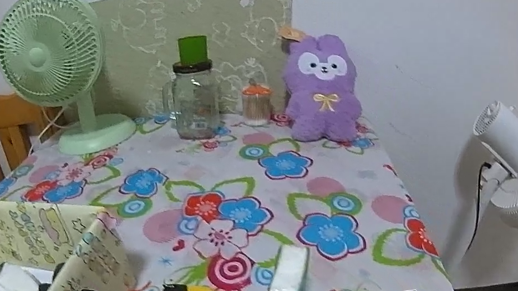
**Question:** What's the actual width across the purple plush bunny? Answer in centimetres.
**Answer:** 12.8 centimeters

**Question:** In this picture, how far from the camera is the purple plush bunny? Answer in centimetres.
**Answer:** 57.8 centimeters

